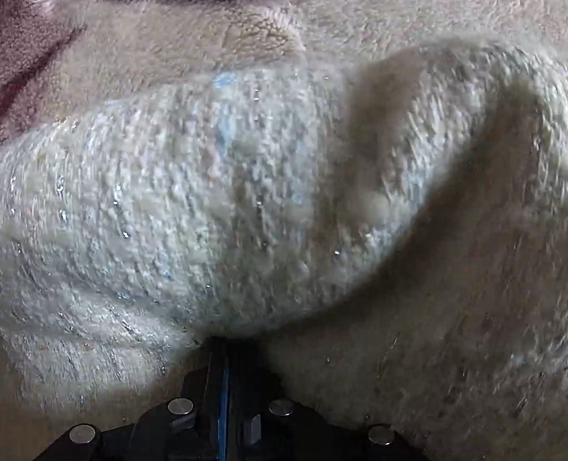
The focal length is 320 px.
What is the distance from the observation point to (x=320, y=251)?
75 mm

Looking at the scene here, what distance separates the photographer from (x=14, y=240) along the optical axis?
6.9 cm

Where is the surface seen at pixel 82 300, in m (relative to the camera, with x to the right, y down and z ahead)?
(-0.062, 0.021, 0.083)

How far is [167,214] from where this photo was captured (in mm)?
72

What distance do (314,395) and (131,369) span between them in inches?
2.50

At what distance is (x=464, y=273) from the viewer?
0.070 meters

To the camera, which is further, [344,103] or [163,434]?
[344,103]

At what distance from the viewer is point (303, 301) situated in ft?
0.265

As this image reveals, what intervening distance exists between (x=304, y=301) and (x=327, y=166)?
1.35 inches

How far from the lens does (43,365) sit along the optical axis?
0.305ft

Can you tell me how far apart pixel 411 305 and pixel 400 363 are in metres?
0.015

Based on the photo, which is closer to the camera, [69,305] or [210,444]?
[210,444]

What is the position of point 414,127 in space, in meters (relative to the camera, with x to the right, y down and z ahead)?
(0.031, -0.024, 0.067)

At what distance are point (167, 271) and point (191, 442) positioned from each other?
4.3 cm

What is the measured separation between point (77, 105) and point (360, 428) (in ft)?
0.574

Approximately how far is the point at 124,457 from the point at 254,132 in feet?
0.266

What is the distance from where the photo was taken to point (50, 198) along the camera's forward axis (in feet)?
0.224

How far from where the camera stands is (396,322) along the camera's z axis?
2.99 inches

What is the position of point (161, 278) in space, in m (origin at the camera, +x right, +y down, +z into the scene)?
(-0.032, 0.012, 0.077)

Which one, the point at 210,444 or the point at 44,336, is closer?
the point at 210,444

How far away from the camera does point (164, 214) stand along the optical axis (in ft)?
0.237
